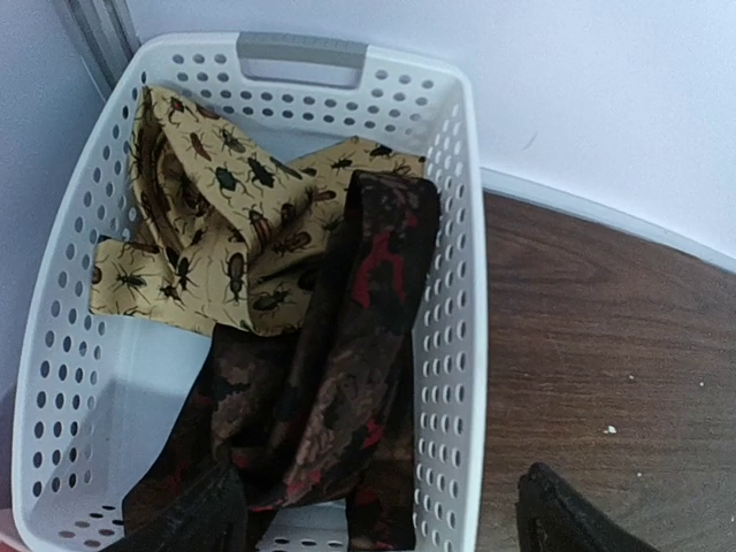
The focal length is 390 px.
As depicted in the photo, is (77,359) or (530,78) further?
(530,78)

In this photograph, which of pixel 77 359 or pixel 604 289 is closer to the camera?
pixel 77 359

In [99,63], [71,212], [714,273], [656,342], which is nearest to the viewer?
[71,212]

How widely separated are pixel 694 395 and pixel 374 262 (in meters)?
0.340

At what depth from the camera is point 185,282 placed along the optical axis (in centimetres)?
16.7

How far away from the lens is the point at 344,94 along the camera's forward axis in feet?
0.758

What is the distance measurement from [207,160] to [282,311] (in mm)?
96

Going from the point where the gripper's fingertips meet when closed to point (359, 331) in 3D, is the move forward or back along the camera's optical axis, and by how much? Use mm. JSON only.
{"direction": "forward", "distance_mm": 74}

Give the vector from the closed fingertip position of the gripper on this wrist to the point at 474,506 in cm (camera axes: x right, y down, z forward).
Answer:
(4.0, 3.9, 4.9)

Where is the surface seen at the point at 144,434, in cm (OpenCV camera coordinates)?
(-14.3, 8.9, 19.6)

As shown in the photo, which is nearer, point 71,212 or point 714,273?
point 71,212

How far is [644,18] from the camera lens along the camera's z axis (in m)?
0.144

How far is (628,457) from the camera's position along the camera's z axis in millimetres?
249

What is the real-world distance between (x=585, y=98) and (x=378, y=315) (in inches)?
7.93

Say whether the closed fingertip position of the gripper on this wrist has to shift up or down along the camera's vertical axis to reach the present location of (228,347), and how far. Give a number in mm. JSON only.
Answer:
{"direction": "up", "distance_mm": 24}

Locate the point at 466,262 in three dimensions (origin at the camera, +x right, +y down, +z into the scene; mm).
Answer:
(42, -12, 182)

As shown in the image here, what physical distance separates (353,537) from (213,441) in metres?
0.087

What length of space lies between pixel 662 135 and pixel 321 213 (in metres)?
0.259

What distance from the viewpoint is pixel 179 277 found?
0.548ft

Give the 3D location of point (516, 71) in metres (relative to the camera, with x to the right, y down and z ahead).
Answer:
(0.088, -0.136, 0.208)

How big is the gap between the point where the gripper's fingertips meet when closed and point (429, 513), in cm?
10.2

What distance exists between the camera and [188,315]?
0.212 metres

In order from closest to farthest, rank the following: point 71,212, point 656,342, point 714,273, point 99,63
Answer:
point 71,212 < point 99,63 < point 656,342 < point 714,273

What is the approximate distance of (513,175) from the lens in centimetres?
29.9

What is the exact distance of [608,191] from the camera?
0.981ft

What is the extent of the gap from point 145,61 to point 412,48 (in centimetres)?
16.7

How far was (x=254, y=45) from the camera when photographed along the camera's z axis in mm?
197
